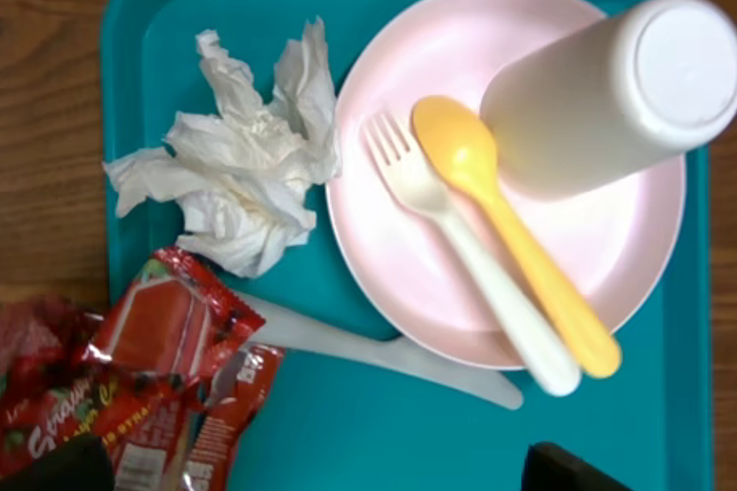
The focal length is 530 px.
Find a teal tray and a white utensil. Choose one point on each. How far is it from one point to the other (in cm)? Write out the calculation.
Teal tray: at (377, 470), depth ≈ 26.5 cm
White utensil: at (417, 187), depth ≈ 25.1 cm
Offset in the image plane ≈ 14.2 cm
Depth offset = 26.5 − 25.1 = 1.4 cm
Distance = √(offset in the image plane² + depth offset²) = √(14.2² + 1.4²) = 14.3 cm
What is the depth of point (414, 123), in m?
0.252
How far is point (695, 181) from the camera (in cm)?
27.4
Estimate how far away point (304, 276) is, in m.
0.255
